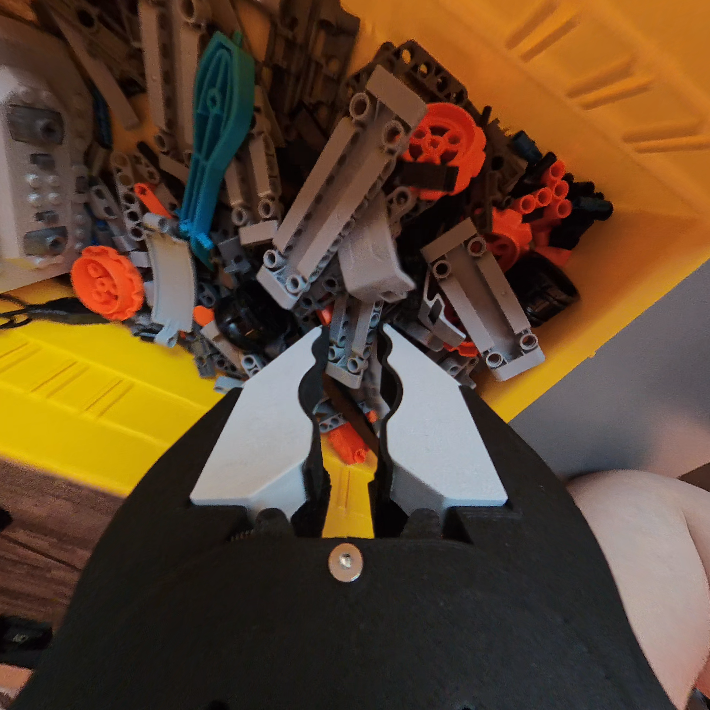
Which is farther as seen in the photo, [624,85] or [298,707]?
[624,85]

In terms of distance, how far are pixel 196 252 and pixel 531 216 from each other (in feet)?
0.539

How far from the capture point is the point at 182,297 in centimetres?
16.5

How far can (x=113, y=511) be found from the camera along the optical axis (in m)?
1.776

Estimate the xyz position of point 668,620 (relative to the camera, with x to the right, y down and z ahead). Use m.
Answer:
(0.191, 0.162, 0.182)

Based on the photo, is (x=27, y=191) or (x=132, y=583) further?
(x=27, y=191)

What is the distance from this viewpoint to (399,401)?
8.9cm

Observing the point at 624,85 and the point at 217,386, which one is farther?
the point at 217,386

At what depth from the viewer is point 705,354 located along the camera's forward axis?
186mm

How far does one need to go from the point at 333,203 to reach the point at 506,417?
0.444ft

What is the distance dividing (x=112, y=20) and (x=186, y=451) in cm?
16.8

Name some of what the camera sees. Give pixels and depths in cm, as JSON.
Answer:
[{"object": "long grey panel", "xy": [342, 184], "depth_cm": 10.8}, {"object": "yellow bin", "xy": [576, 96], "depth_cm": 8.6}, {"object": "black tyre", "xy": [541, 294], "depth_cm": 13.2}, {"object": "pale grey block", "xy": [34, 173], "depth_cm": 12.1}]

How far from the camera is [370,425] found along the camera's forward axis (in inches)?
7.04

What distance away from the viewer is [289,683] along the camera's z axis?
0.039m

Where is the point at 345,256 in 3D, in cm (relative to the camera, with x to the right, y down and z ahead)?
(-0.4, -3.9, 11.8)

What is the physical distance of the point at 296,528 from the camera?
0.148m

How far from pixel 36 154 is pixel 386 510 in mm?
230

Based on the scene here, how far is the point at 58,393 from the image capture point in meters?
0.144
